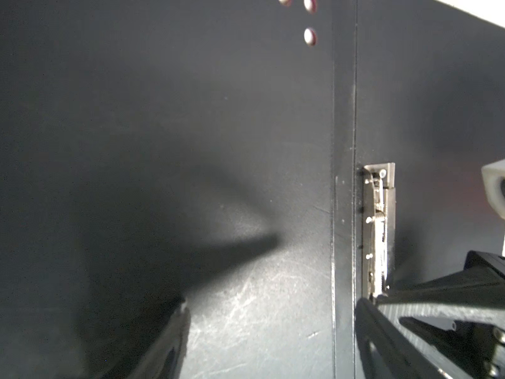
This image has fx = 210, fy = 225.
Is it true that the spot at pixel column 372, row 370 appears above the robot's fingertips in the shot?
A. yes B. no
B
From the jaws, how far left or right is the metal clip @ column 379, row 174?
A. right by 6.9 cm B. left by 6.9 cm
A
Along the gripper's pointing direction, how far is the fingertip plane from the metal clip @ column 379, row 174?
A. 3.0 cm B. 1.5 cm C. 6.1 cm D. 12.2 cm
C
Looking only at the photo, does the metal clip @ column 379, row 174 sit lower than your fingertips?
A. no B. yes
A
